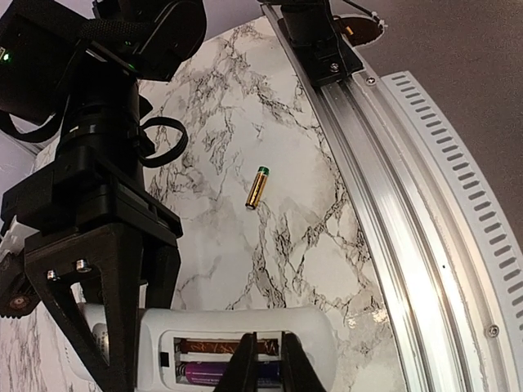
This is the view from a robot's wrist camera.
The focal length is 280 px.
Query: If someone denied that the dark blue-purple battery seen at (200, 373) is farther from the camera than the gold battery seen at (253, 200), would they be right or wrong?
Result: right
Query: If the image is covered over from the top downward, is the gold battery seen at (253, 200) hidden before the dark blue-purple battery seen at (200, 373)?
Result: yes
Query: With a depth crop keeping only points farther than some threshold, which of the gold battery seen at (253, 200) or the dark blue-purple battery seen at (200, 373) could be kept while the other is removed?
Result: the gold battery
